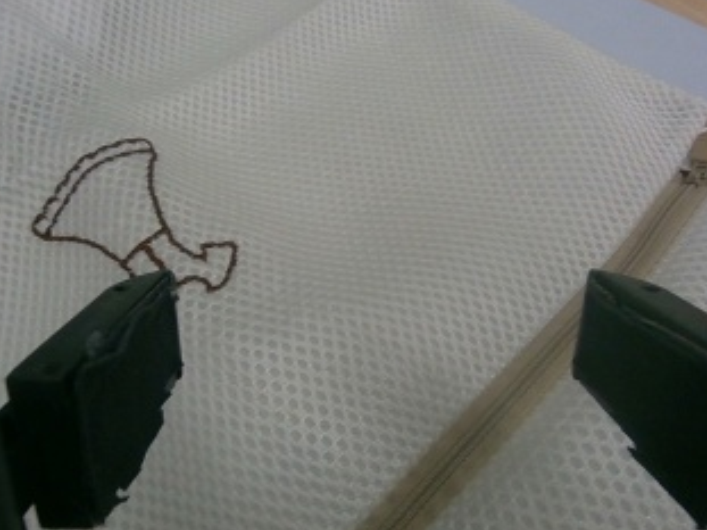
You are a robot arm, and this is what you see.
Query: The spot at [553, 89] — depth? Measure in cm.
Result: The spot at [553, 89] sits about 20.8 centimeters away.
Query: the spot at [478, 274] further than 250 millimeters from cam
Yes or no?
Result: No.
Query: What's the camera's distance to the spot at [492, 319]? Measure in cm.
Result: I'd estimate 15.4 centimeters.
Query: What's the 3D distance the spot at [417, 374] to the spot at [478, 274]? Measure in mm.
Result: My estimate is 41 millimeters.
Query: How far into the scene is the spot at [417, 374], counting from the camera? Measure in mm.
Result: That's 143 millimeters.
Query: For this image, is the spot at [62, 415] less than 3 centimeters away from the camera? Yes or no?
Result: No.
